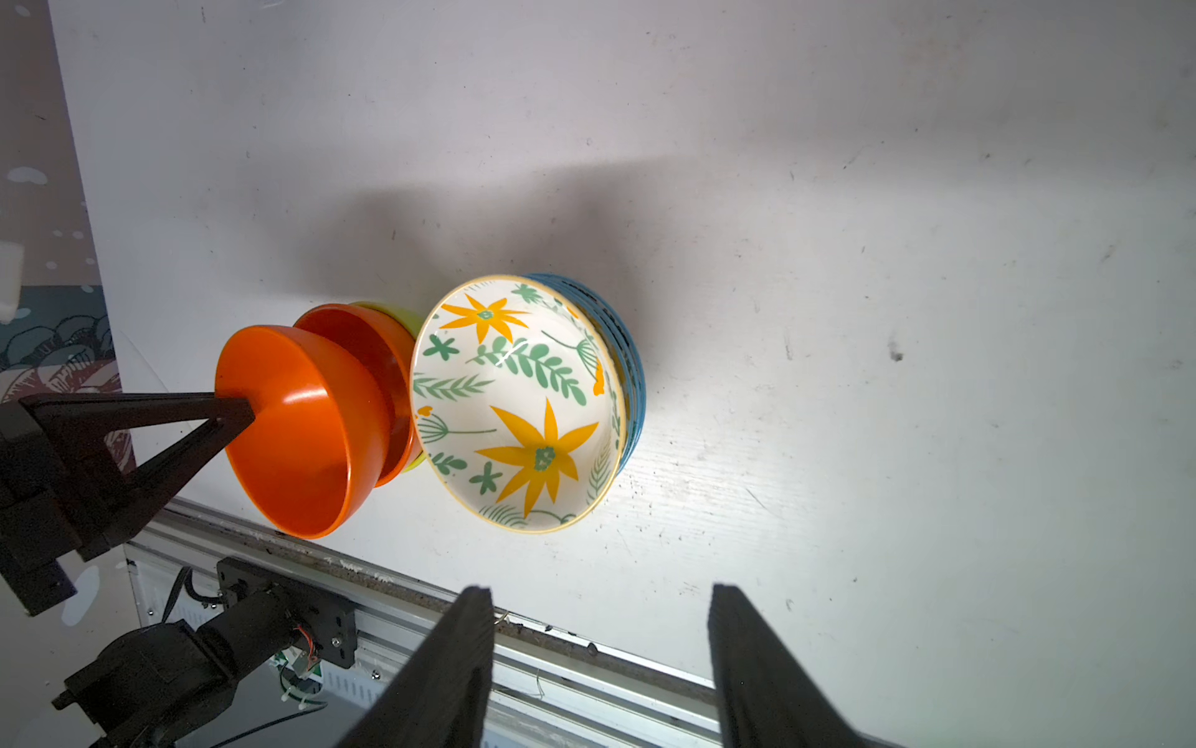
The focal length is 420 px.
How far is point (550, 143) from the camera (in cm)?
26.9
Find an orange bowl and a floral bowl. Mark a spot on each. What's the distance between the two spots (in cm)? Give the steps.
Orange bowl: at (309, 455), depth ≈ 26.7 cm
Floral bowl: at (517, 401), depth ≈ 25.8 cm
Gap across the image ≈ 13.9 cm
Depth gap = 26.7 - 25.8 = 0.9 cm
Distance = √(gap across the image² + depth gap²) = √(13.9² + 0.9²) = 13.9 cm
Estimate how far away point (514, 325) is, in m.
0.24
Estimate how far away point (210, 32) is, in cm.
34.9
